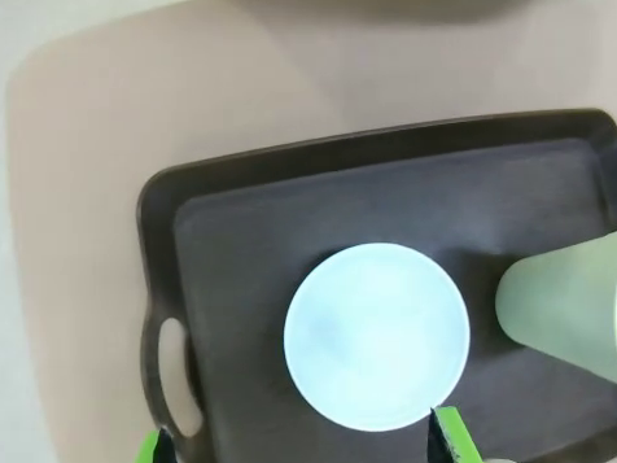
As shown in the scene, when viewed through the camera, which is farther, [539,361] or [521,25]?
[521,25]

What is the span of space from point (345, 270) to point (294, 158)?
0.280 ft

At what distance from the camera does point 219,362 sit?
1.041 ft

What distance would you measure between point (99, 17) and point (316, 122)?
1.261 metres

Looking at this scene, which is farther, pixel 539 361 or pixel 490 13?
pixel 490 13

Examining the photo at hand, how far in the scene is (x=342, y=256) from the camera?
280mm

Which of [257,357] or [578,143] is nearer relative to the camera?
[257,357]

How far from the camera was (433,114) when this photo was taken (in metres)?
0.348

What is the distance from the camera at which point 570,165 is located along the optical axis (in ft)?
1.136

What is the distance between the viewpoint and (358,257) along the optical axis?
283mm

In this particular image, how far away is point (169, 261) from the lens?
0.318 meters

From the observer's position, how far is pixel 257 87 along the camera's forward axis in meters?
0.344

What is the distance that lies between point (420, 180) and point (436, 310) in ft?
0.325

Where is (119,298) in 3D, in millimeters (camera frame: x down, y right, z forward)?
(49, -138, 323)

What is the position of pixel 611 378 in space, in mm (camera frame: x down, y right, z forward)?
(69, 151, 191)

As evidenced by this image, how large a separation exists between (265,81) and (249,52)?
1.10 inches

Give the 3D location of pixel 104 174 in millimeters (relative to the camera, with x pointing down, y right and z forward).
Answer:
(-45, -153, 332)

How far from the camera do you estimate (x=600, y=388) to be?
1.080 ft

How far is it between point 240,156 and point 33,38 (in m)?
1.365

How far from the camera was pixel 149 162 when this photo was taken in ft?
1.097
